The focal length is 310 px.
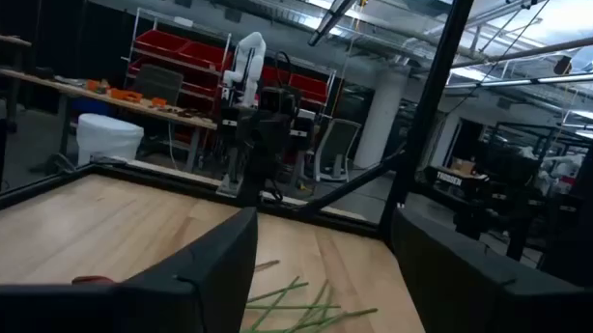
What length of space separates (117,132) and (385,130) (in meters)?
3.706

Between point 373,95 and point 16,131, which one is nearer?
point 16,131

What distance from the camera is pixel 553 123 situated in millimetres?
4428

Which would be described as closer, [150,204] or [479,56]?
[150,204]

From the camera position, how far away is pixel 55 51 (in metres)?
3.362

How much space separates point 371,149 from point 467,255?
490.0cm

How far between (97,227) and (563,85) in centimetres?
566.1

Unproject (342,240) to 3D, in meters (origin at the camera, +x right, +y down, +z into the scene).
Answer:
(0.108, 0.174, 0.730)

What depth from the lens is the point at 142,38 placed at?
3.621 meters

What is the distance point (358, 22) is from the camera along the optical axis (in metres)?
4.580

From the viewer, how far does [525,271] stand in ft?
0.203

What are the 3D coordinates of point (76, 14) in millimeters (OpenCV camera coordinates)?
(-2425, -1674, 3461)

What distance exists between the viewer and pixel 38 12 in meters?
3.270

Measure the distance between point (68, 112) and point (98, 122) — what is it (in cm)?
82.5

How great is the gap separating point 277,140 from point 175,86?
3098 millimetres

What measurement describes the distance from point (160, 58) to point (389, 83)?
10.420 ft

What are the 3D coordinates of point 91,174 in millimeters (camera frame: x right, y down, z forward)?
(-461, 17, 702)

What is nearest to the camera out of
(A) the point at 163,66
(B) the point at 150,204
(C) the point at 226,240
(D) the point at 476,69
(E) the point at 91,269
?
(C) the point at 226,240

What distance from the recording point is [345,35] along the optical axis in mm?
4643

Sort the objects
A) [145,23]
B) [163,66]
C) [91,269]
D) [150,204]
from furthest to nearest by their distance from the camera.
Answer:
[145,23] > [163,66] > [150,204] > [91,269]

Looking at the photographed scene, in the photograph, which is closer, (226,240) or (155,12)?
(226,240)

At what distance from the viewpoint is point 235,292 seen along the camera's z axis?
3.13 inches

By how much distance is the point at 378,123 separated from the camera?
4.798m
